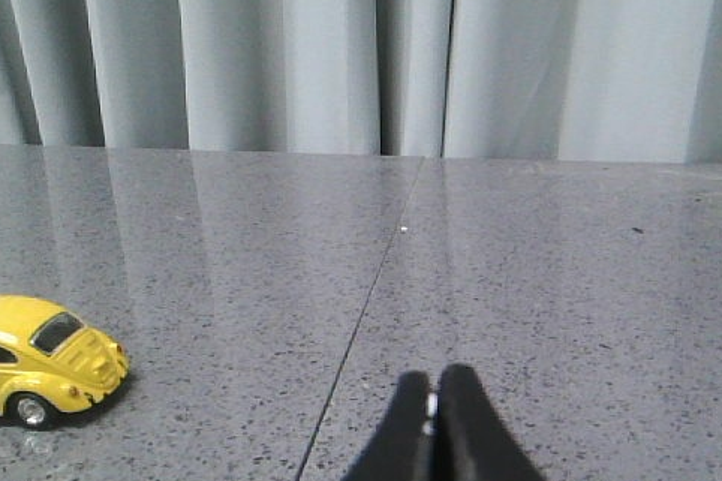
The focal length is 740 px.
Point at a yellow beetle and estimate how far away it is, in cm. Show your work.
Pixel: (38, 366)
Opposite edges: (45, 300), (45, 427)
Size in the image = 427 − 300 = 127 px
Real size ≈ 5.2 cm
Depth = focal length × real size ÷ size in the image = 740 × 5.2 ÷ 127 = 30.3 cm
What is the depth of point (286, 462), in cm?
27.4
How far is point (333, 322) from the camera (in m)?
0.378
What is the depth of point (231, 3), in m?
0.701
